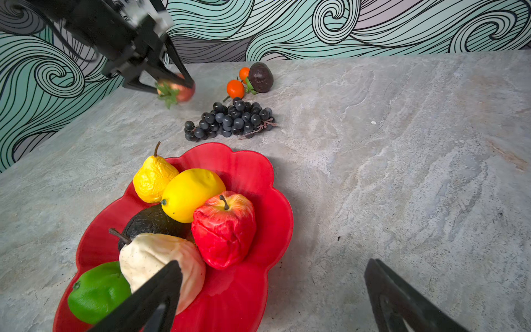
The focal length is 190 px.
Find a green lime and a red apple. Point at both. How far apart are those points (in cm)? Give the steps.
Green lime: at (102, 288), depth ≈ 16.9 cm
Red apple: at (224, 224), depth ≈ 18.1 cm
Offset in the image plane ≈ 12.0 cm
Depth offset = 18.1 − 16.9 = 1.2 cm
Straight-line distance = √(offset in the image plane² + depth offset²) = √(12.0² + 1.2²) = 12.1 cm
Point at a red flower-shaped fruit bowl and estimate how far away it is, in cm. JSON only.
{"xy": [227, 307], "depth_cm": 18.8}
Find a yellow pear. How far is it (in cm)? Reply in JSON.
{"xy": [157, 172], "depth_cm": 24.2}
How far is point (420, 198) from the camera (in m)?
0.238
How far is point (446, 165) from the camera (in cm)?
25.9
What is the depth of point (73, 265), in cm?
26.4
